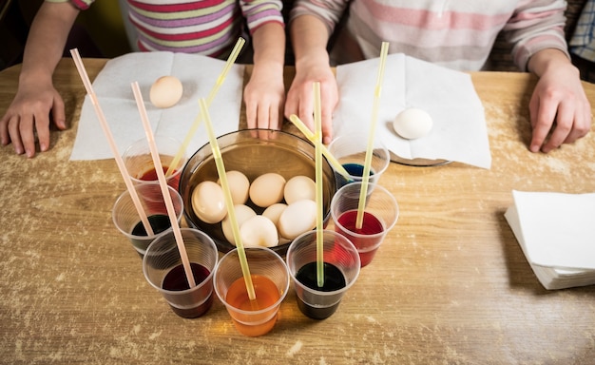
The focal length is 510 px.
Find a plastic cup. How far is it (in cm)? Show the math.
Location: (262, 285)
Endpoints: (250, 248), (255, 336)
Apparent span = sqrt((255 - 250)^2 + (336 - 248)^2) = 88 px
True span ≈ 8.3 cm
Depth = focal length * true span / apparent span = 510 * 8.3 / 88 = 48.1 cm
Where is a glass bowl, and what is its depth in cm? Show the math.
Location: (253, 165)
Endpoints: (179, 190), (323, 158)
Apparent span = sqrt((323 - 179)^2 + (190 - 158)^2) = 148 px
True span ≈ 17.1 cm
Depth = focal length * true span / apparent span = 510 * 17.1 / 148 = 58.9 cm
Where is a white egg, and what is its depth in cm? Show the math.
Location: (209, 202)
Endpoints: (202, 182), (215, 222)
Apparent span = sqrt((215 - 202)^2 + (222 - 182)^2) = 42 px
True span ≈ 4.5 cm
Depth = focal length * true span / apparent span = 510 * 4.5 / 42 = 54.6 cm
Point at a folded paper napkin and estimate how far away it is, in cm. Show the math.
Location: (160, 119)
Endpoints: (80, 121), (241, 81)
Apparent span = sqrt((241 - 80)^2 + (121 - 81)^2) = 166 px
True span ≈ 23.6 cm
Depth = focal length * true span / apparent span = 510 * 23.6 / 166 = 72.5 cm
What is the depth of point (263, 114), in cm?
68.2
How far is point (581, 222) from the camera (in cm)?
56.9
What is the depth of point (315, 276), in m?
0.496
